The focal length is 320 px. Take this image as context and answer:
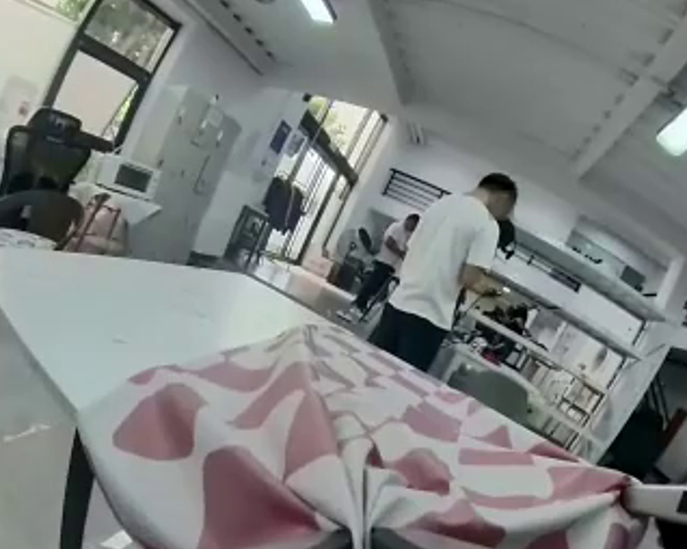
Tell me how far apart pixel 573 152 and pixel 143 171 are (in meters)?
3.870

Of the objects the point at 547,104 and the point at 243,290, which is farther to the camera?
the point at 547,104

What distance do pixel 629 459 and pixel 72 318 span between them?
12.016ft

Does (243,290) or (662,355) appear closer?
(243,290)

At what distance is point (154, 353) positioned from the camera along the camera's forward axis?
1.038 feet

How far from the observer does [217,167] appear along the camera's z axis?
370.5 centimetres

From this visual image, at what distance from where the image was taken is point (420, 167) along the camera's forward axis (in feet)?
21.275

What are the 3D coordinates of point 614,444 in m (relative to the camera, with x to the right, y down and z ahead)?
(2.457, 1.355, 2.091)

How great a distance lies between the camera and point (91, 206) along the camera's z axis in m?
2.417

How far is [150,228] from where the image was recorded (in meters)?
3.185

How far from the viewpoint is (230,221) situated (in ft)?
13.899

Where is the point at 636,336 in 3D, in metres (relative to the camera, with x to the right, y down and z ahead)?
(3.019, 0.439, 2.635)

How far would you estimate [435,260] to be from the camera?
150.1 centimetres

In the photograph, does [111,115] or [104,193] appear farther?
[111,115]

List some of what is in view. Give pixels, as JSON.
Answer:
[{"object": "tablecloth", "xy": [329, 442]}]

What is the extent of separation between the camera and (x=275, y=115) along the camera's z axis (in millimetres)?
4840

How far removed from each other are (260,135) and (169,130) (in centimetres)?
192.9

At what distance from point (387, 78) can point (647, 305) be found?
326.6 cm
